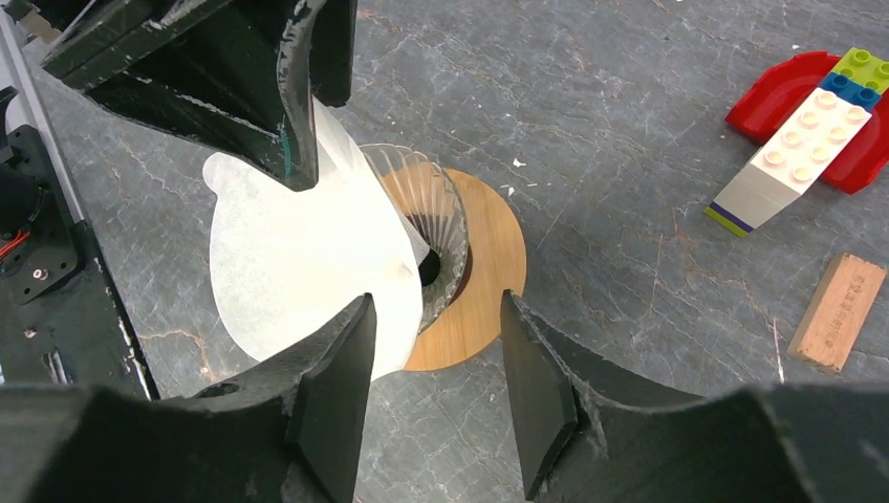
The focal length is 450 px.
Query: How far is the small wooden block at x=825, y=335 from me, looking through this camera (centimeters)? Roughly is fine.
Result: 28 centimeters
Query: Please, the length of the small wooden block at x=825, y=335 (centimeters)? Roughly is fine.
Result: 8 centimeters
